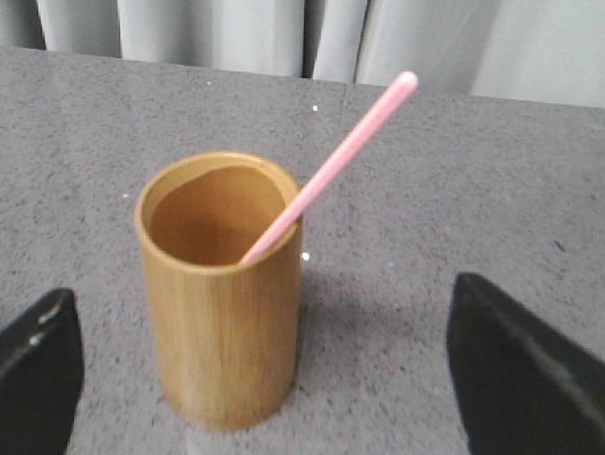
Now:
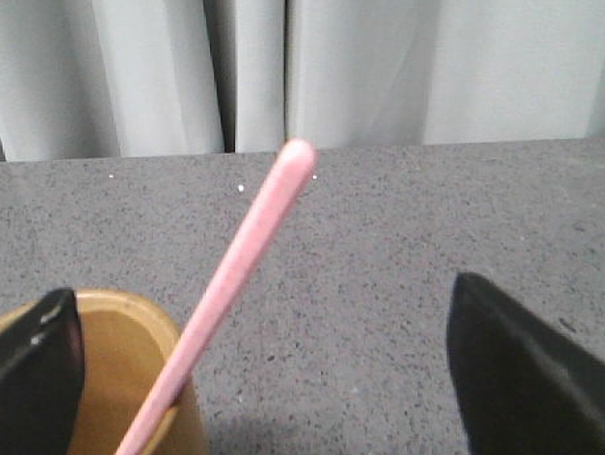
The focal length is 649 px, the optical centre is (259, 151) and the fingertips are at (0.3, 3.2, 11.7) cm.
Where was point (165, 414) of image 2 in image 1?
[292, 226]
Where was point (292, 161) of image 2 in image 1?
[405, 81]
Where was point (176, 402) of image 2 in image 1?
[298, 221]
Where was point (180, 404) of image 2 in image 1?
[299, 224]
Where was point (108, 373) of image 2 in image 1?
[236, 209]
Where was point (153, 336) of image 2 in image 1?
[279, 187]
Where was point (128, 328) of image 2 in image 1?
[259, 181]
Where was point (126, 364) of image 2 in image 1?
[250, 204]
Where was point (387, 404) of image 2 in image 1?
[413, 276]
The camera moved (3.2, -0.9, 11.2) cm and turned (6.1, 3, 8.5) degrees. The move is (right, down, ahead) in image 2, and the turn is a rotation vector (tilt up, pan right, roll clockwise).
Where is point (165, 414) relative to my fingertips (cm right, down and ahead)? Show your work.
In image 1: (292, 226)
Lens distortion: small
Without the rotation = (292, 226) rotated by (-6.1, -3, -8.5) degrees = (274, 293)
Disparity in y = 293 - 414 = -121 px
Pixels from centre = 293 - 151 = 142 px
Depth = (focal length * move down - pixels from centre * move ahead) / disparity = (649 * (-0.9) - 142 * 11.2) / (-121) = (-584.1 - 1590.4) / (-121) = -2174.5 / (-121) = 18.0 cm
Right of the camera = (x - centre x) * depth / focal length = (165 - 259) * 18.0 / 649 = -2.6 cm
Down from the camera = (y - centre y) * depth / focal length = (414 - 151) * 18.0 / 649 = 7.3 cm
Offset = (right, down, depth) - fingertips = (-2.6, 7.3, 18.0) - (0.3, 3.2, 11.7) = (-2.9, 4.1, 6.3) cm
Would the fingertips close on that exact spot? no
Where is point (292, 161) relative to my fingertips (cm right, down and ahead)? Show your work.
In image 1: (405, 81)
Lens distortion: small
Without the rotation = (405, 81) rotated by (-6.1, -3, -8.5) degrees = (362, 133)
Disparity in x = 362 - 292 = 70 px
Pixels from centre = 362 - 259 = 103 px
Depth = (focal length * move right - pixels from centre * move ahead) / disparity = (649 * 3.2 - 103 * 11.2) / 70 = (2076.8 - 1153.6) / 70 = 923.2 / 70 = 13.2 cm
Right of the camera = (x - centre x) * depth / focal length = (292 - 259) * 13.2 / 649 = 0.7 cm
Down from the camera = (y - centre y) * depth / focal length = (161 - 151) * 13.2 / 649 = 0.2 cm
Offset = (right, down, depth) - fingertips = (0.7, 0.2, 13.2) - (0.3, 3.2, 11.7) = (0.4, -3.0, 1.5) cm
Would the fingertips close on that exact spot? no
